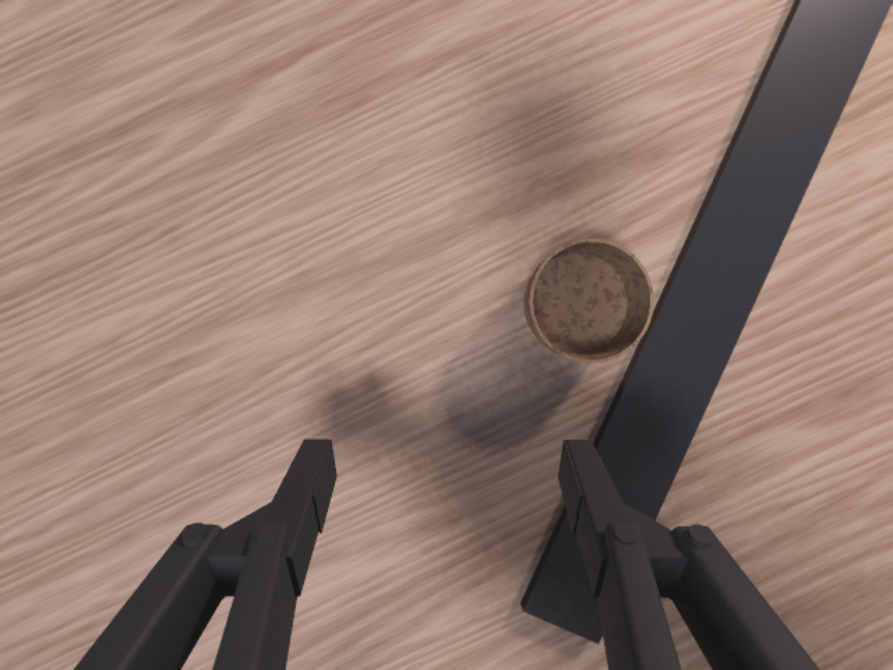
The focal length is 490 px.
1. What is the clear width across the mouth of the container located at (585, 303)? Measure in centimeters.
3.7
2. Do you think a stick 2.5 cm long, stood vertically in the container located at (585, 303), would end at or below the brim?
nope
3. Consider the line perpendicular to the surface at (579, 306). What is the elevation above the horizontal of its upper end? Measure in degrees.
90
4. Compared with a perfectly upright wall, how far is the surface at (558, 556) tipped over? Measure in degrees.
89
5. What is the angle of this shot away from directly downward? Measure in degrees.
2
